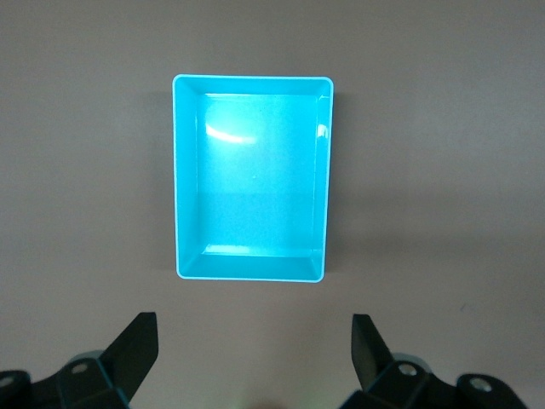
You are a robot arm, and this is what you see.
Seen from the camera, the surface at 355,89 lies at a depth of 59 cm.
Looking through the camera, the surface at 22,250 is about 64 cm away.
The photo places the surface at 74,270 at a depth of 65 cm.
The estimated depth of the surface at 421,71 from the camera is 58 cm.
